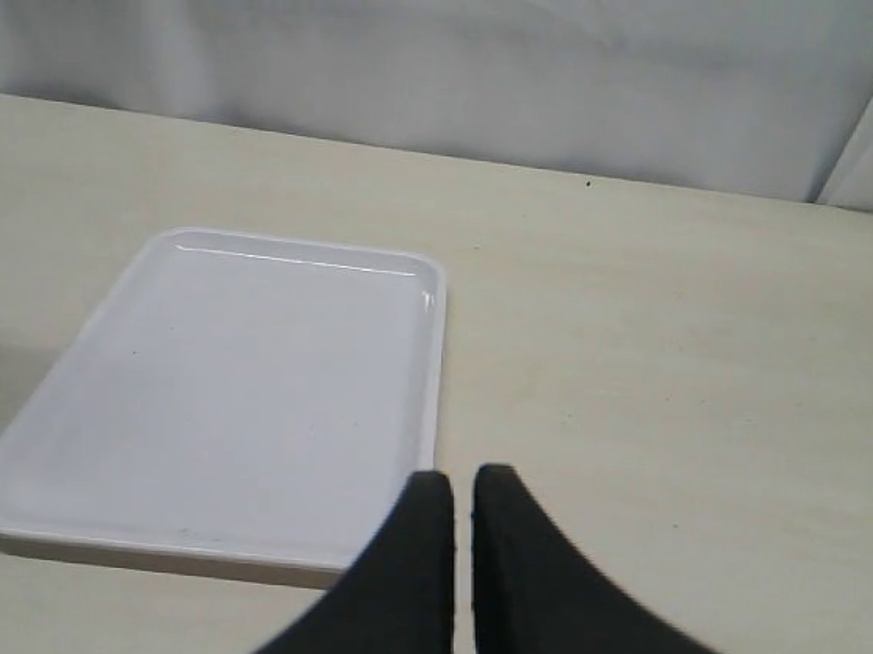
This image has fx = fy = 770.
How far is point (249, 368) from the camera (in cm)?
42.4
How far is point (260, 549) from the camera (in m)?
0.319
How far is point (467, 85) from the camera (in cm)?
66.8
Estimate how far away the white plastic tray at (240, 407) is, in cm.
38.4
